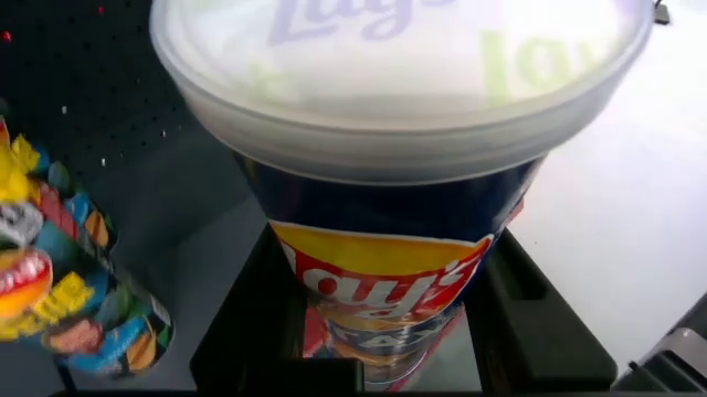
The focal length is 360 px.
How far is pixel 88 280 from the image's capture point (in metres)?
0.197

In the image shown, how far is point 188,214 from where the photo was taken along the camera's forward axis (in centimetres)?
38.1

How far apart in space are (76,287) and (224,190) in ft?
0.719

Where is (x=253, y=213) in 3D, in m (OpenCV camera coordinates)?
(-0.107, 0.007, 0.381)

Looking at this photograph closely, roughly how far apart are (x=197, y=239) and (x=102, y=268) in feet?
0.505

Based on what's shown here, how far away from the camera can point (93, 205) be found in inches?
13.02

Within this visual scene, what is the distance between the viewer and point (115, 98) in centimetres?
38.8

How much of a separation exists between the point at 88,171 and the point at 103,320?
0.880 ft

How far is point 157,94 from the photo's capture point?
41.6cm

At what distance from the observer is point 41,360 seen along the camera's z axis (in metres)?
0.295

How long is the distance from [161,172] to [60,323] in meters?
0.259

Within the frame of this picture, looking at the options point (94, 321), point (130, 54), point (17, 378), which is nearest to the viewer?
point (94, 321)

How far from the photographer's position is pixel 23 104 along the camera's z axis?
33.8 centimetres

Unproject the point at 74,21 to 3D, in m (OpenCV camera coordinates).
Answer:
(-0.262, -0.175, 0.331)

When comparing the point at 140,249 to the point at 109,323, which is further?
the point at 140,249

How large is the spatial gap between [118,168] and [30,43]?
0.147 m

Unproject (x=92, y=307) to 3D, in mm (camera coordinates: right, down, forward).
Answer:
(-150, 57, 204)

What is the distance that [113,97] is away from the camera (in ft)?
1.269

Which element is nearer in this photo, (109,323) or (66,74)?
(109,323)

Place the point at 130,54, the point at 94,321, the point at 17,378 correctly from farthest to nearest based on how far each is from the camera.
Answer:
the point at 130,54 → the point at 17,378 → the point at 94,321

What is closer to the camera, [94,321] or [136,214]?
[94,321]

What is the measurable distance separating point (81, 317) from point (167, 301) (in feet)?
0.406

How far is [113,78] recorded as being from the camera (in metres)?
0.377
